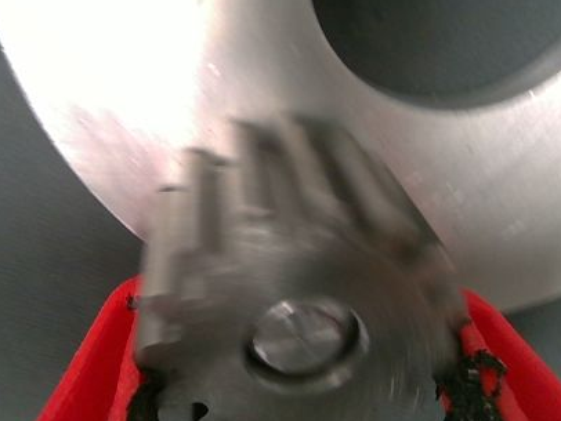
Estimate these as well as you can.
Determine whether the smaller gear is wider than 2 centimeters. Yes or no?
yes
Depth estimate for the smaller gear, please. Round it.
7 centimeters
